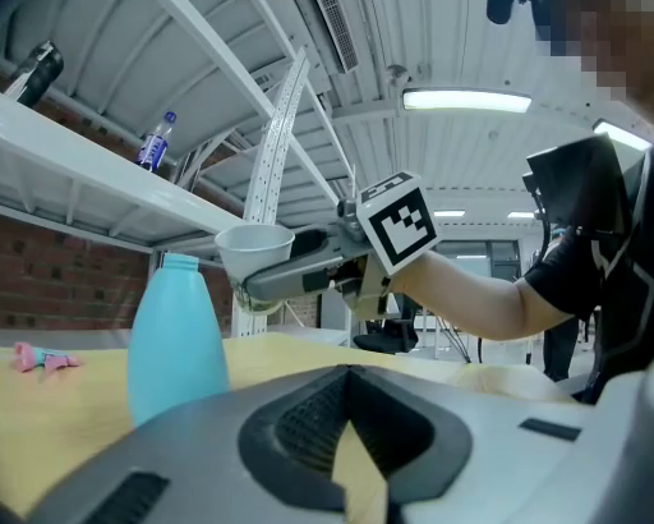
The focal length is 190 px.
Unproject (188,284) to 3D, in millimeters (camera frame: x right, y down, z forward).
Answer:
(-94, 14, 118)

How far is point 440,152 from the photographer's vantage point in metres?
2.175

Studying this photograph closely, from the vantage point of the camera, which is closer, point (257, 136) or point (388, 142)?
point (257, 136)

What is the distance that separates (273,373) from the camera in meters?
0.261

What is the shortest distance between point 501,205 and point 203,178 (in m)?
4.542

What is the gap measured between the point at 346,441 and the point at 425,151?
2974 millimetres

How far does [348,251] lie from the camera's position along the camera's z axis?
0.171 m

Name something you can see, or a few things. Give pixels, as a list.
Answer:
- container (175, 341)

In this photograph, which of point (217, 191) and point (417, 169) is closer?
point (217, 191)

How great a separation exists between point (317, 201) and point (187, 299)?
1.061 m

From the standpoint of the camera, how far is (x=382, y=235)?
155mm

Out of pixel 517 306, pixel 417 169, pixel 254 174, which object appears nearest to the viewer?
pixel 517 306

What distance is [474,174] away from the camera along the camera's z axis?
2409 mm

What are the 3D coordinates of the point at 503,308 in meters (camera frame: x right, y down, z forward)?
(0.240, 0.063, 0.195)

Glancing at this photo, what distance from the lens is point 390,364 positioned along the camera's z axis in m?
0.309

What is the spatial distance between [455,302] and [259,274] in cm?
22.7

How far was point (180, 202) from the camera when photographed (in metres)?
0.299

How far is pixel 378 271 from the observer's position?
0.170 meters
